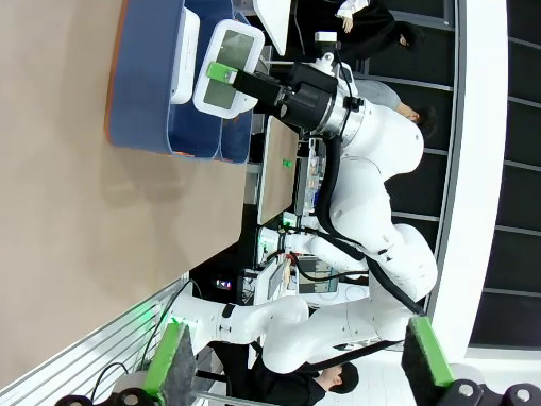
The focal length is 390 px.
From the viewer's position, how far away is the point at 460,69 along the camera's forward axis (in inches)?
153.29

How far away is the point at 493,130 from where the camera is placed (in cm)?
377.7

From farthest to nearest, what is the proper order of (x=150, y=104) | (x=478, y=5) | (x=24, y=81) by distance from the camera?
(x=478, y=5), (x=150, y=104), (x=24, y=81)

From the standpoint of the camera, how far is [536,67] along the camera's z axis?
11.841ft

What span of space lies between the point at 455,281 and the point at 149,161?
13.969 feet

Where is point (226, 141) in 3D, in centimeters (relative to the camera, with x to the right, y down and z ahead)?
(-9.3, -13.0, 80.9)

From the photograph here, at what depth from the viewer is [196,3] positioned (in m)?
0.590

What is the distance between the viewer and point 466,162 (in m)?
3.890

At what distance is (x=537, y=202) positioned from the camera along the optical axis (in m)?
3.778

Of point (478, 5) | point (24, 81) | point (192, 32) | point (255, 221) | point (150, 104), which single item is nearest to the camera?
point (24, 81)

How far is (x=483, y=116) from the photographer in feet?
12.445

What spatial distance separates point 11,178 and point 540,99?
4921 millimetres

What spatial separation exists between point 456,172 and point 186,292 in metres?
3.729

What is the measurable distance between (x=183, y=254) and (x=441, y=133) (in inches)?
161.45

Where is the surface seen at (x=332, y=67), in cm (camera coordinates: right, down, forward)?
(9.0, -20.2, 54.6)

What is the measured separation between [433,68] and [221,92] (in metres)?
4.292

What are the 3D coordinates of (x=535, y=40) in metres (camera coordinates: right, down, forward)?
(3.145, -2.001, 3.570)

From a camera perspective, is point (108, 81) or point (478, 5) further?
point (478, 5)

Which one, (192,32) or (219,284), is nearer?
(192,32)

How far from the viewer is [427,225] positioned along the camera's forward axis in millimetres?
4275

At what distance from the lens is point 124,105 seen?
447 millimetres

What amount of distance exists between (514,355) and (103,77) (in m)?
5.182

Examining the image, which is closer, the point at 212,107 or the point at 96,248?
the point at 96,248
